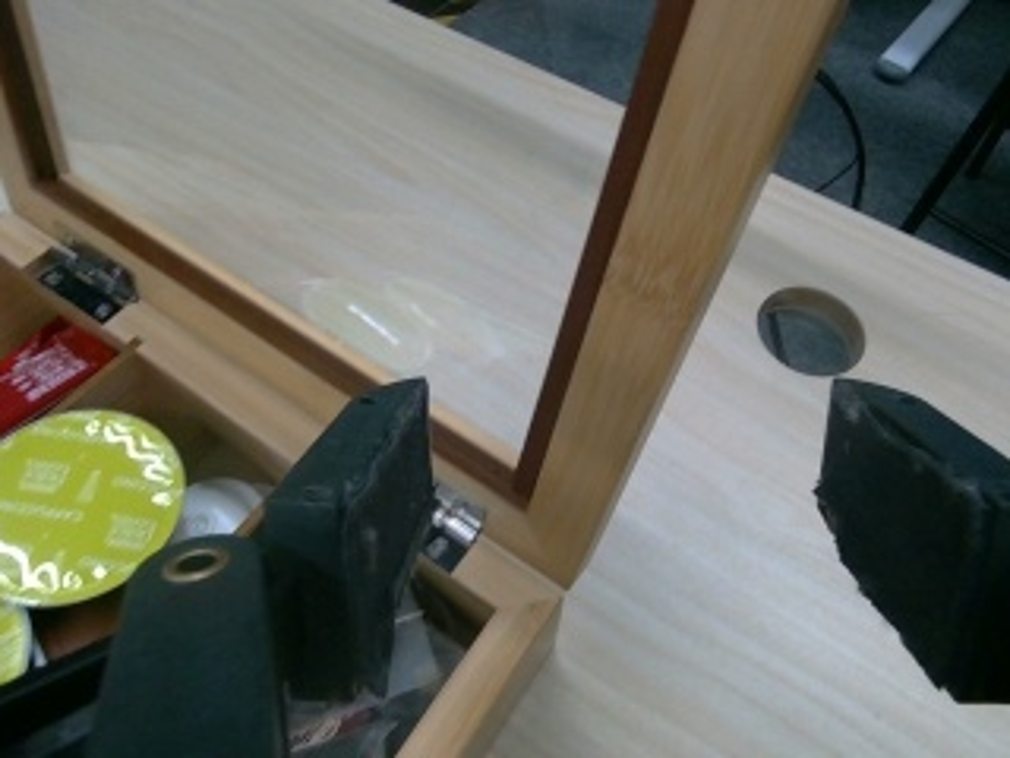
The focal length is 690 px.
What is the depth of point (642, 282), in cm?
12.1
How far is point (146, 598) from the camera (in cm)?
6.1
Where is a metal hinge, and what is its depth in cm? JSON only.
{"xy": [86, 276], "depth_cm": 22.1}
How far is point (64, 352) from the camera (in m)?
0.230
